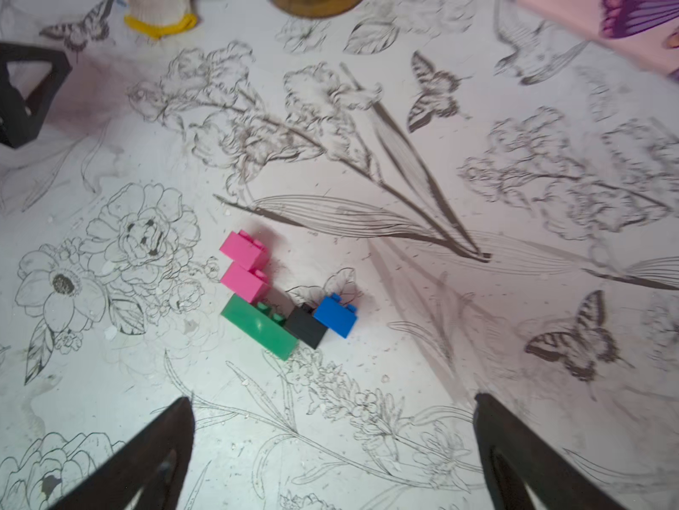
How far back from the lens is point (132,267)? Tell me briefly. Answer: The estimated depth of point (132,267) from the camera is 27 cm.
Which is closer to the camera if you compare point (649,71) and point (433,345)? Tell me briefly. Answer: The nearer to the camera, of point (649,71) and point (433,345), is point (433,345).
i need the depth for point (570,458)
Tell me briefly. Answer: Point (570,458) has a depth from the camera of 24 cm.
